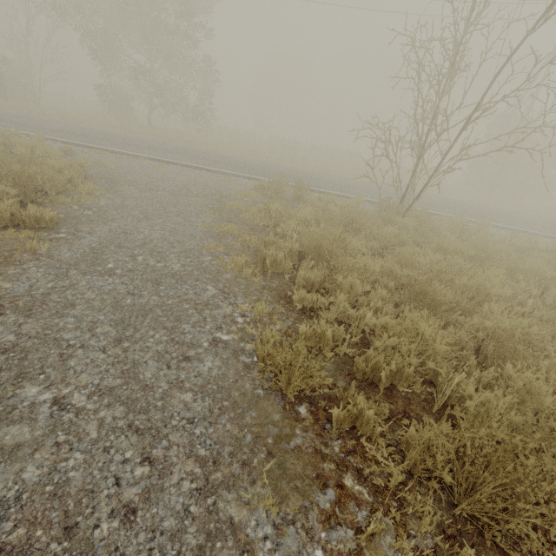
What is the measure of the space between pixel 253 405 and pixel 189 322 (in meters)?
1.34

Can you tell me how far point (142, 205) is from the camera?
693 centimetres

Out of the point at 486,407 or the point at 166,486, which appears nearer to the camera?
the point at 166,486

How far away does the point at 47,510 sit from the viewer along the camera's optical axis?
1648 millimetres

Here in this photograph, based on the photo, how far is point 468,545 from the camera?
1861mm

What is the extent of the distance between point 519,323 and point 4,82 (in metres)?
34.7

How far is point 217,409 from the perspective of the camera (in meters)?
2.41

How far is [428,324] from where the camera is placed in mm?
3160

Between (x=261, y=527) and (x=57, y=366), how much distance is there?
2176 millimetres

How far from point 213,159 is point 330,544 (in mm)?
14301

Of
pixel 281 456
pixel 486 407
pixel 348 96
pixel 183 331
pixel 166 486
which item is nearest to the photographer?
pixel 166 486

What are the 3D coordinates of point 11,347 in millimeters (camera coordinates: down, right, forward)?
(653, -2488, 2598)

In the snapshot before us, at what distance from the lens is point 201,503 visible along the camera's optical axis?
71.2 inches

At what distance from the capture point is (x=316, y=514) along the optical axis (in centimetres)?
186

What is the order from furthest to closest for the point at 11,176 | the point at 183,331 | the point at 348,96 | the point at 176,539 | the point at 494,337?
the point at 348,96
the point at 11,176
the point at 494,337
the point at 183,331
the point at 176,539

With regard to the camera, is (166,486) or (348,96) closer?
(166,486)

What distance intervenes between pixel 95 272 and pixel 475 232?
10.3m

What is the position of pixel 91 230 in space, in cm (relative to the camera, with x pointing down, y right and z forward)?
(-87, -344, 514)

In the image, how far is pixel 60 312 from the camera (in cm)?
312

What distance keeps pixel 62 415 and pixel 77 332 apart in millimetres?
1011

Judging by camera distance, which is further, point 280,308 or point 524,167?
point 524,167
